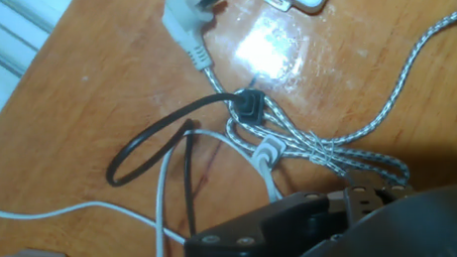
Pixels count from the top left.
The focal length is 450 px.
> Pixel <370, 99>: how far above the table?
0.000 m
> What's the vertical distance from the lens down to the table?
0.375 m
